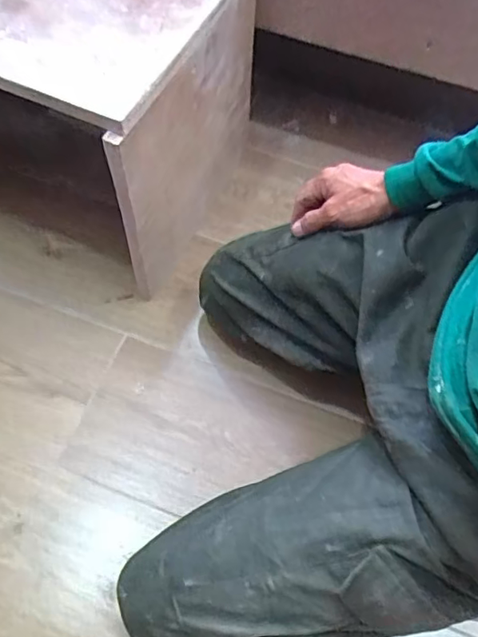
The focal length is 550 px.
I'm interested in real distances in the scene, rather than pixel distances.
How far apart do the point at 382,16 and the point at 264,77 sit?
292 millimetres

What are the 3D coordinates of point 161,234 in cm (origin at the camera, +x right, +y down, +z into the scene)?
(-10.2, -10.9, 73.6)

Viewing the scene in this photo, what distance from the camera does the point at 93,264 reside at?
2.760ft

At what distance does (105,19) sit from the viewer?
60.9 cm

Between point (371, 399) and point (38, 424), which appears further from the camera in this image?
point (38, 424)

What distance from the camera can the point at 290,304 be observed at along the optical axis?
63.4 cm

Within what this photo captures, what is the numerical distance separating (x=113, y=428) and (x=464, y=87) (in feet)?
2.125

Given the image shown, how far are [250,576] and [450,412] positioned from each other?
22.7cm

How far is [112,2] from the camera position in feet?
2.023

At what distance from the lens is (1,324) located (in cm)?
78.5

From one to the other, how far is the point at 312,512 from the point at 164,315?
0.414 metres

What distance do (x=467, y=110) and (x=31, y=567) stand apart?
32.64 inches

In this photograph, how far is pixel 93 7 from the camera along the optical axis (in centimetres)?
61.5

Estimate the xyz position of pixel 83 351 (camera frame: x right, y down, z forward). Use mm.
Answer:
(-217, 48, 773)

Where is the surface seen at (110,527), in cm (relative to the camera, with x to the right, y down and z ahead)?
(-15.6, 25.6, 66.0)

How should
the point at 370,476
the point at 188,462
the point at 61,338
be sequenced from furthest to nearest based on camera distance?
the point at 61,338 → the point at 188,462 → the point at 370,476

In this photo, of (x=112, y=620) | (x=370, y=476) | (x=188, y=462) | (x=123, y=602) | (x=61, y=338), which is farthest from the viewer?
(x=61, y=338)

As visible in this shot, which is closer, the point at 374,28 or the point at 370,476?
the point at 370,476

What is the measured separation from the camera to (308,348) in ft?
2.143

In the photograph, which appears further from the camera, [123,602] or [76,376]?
[76,376]

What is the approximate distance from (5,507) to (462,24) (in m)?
0.803

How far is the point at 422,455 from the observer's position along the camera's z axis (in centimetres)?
45.2

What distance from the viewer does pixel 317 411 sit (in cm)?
74.4
